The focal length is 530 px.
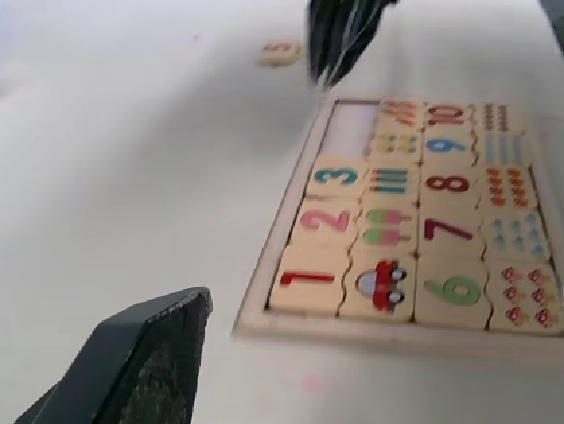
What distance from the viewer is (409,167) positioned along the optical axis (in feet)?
0.895

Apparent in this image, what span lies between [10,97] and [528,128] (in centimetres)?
34.4

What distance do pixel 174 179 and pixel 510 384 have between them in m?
0.196

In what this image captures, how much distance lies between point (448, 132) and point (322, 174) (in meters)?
0.082

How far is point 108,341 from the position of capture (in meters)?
0.072

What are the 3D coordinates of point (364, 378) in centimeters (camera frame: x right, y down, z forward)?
(2.9, 5.8, 18.1)

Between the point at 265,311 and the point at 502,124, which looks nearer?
the point at 265,311

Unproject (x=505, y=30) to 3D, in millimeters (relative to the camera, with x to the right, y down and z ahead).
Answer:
(184, -150, 429)

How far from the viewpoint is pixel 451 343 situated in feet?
0.610

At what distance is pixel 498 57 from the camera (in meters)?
0.388

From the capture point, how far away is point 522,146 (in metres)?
0.281

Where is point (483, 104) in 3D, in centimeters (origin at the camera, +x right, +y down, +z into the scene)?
(12.5, -6.7, 32.2)

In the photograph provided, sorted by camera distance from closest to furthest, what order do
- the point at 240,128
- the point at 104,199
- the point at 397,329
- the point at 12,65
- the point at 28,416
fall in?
the point at 28,416, the point at 397,329, the point at 104,199, the point at 240,128, the point at 12,65

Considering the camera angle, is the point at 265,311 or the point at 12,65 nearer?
the point at 265,311

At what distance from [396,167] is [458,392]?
133 mm

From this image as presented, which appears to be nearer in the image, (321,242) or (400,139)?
(321,242)

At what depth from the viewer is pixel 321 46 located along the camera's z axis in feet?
0.932

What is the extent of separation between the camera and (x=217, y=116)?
34.6 centimetres

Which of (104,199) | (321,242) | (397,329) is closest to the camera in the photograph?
(397,329)

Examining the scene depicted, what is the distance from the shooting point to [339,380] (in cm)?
18.2

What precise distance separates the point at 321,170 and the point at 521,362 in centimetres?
14.2

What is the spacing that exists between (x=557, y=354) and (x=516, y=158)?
128mm

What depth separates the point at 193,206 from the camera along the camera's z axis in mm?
271
